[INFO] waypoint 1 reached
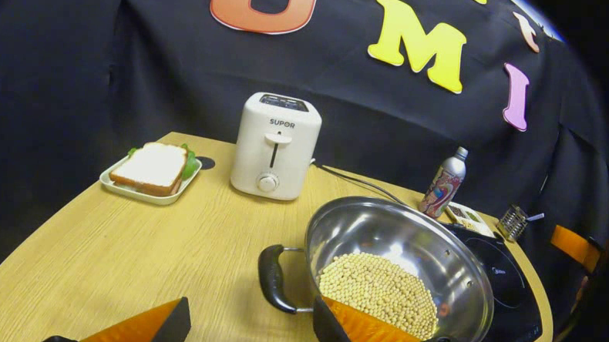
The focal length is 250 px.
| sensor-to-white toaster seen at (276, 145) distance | 13.2 inches |
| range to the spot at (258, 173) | 13.9 inches |
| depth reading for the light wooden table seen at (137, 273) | 7.1 inches |
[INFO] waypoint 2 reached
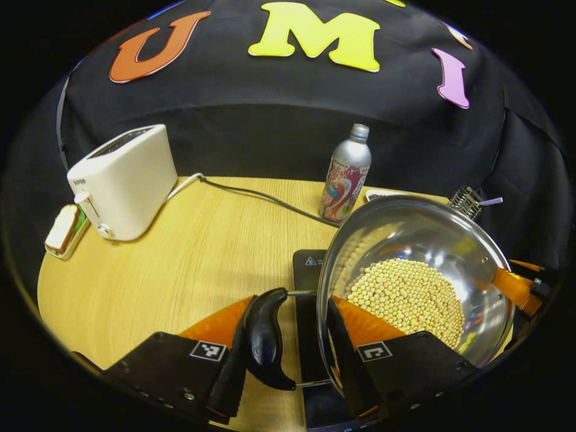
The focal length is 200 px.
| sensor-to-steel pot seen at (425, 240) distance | 8.2 inches |
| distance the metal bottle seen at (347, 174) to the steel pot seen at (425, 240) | 6.0 inches |
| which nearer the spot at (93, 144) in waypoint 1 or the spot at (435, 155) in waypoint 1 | The spot at (93, 144) in waypoint 1 |
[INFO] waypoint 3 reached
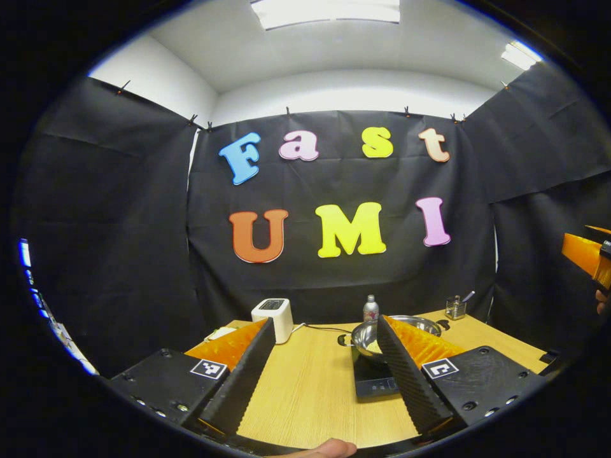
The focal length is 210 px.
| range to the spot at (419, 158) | 39.5 inches |
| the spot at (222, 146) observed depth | 44.4 inches |
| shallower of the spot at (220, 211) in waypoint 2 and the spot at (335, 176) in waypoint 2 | The spot at (335, 176) in waypoint 2 |
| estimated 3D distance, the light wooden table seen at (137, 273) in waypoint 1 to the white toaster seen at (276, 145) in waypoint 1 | 9.8 inches |
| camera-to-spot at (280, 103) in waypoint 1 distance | 15.7 inches |
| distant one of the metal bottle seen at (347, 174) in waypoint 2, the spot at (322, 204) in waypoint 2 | The spot at (322, 204) in waypoint 2 |
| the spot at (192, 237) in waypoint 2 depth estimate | 10.4 inches |
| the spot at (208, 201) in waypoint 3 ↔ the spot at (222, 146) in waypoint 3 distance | 16.5 inches |
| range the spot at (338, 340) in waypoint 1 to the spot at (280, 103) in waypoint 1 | 15.0 inches |
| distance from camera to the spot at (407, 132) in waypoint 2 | 17.4 inches |
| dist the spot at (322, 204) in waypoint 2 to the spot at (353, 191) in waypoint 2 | 2.4 inches |
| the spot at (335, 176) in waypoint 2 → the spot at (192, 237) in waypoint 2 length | 9.3 inches |
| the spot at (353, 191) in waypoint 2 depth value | 10.8 inches |
